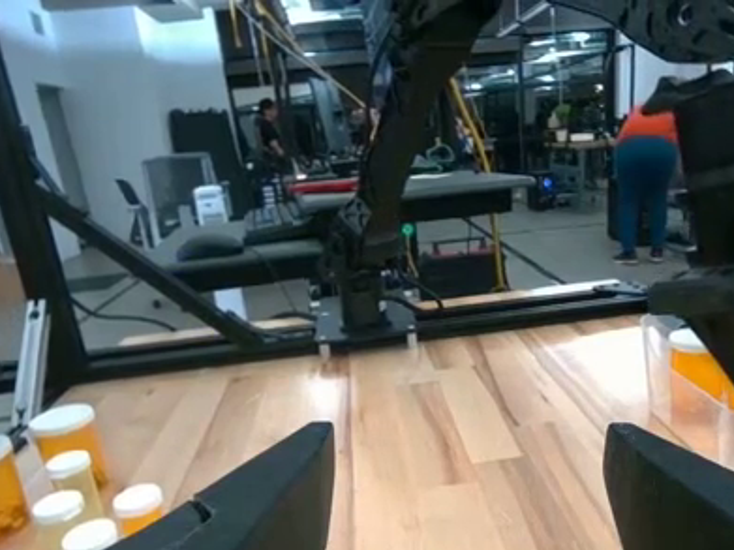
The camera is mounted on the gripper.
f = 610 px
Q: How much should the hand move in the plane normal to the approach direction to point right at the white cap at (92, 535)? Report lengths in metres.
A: Left by 0.190 m, then down by 0.158 m
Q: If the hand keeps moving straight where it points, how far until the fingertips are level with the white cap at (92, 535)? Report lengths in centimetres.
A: Approx. 17.2 cm
